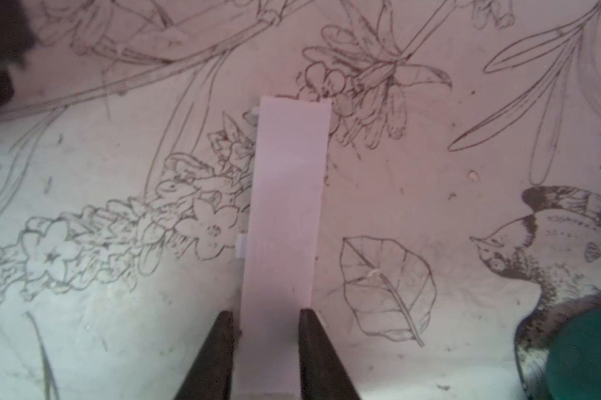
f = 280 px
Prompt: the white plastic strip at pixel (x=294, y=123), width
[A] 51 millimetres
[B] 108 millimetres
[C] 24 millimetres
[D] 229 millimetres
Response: [C] 24 millimetres

